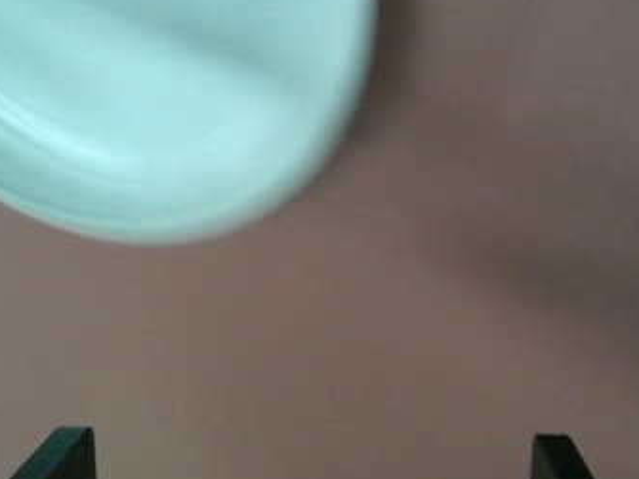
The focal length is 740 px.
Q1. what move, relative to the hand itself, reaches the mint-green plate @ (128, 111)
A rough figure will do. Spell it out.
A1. Left seventy-five millimetres / up eighty-three millimetres / forward one hundred fourteen millimetres

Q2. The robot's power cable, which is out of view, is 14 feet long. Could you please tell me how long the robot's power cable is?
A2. The robot's power cable is 14 feet long.

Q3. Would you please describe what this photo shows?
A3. A blurry close-up shows part of a smooth, pale mint-green dish on a plain brownish surface, with the dark tips of a gripper at the bottom edge.

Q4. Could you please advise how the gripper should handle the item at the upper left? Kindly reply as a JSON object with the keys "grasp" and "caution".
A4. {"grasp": "Close the fingers gently on the rim", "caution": "Keep it level and avoid squeezing hard"}

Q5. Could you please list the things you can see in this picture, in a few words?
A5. Rounded mint-green dish, brown surface, two dark gripper tips

